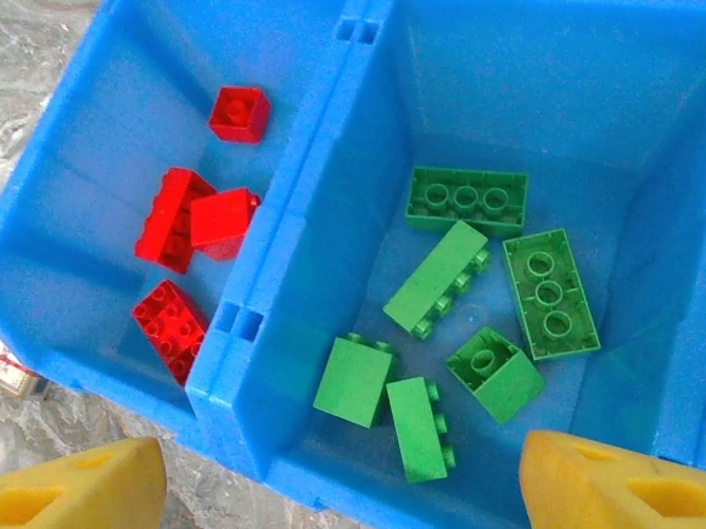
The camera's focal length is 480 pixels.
Keeping the gripper fixed, to line up with it the red lego at pixel (242, 107) would have to be pushed in this view to the right.
To line the bright blue plastic tray at pixel (588, 89) up with the gripper, the robot's other arm would have to move it in this image to the left.
